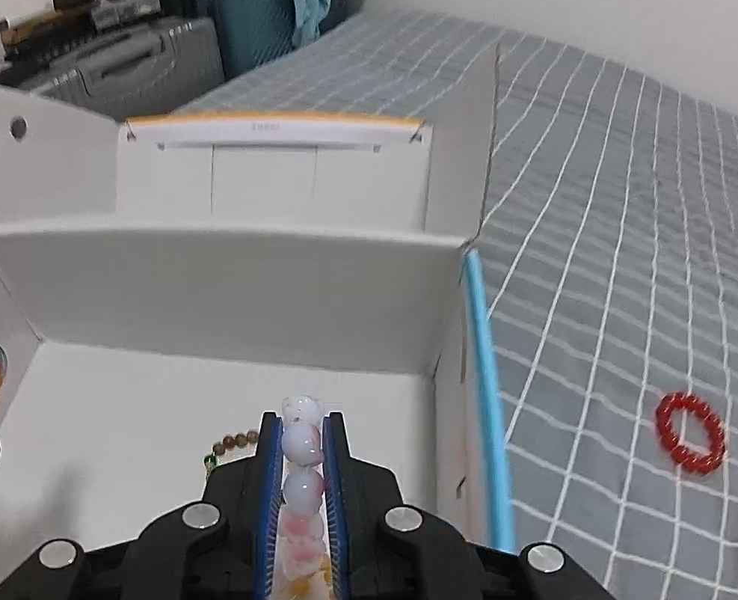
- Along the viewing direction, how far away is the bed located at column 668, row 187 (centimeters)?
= 59.0
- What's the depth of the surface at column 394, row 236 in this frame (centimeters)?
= 24.3
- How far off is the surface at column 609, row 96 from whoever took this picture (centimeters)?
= 77.4
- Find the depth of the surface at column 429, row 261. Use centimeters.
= 24.9
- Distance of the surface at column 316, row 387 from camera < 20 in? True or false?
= true
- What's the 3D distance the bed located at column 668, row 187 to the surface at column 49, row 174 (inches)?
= 31.3
